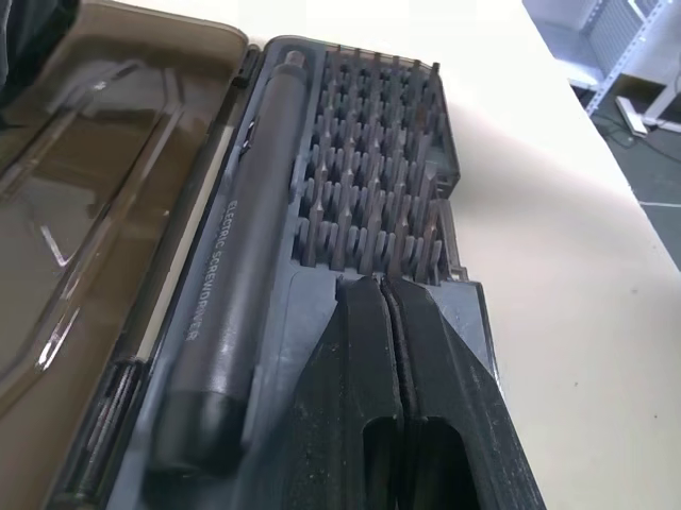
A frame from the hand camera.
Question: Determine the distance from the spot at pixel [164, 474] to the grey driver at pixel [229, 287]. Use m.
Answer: 0.038

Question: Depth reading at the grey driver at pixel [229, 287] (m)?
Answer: 0.093

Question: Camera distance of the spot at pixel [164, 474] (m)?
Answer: 0.074

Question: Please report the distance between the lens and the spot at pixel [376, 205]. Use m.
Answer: 0.121

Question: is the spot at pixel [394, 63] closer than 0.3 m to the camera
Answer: Yes

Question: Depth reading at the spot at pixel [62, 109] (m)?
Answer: 0.150

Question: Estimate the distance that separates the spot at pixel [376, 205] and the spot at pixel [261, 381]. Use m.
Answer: 0.060

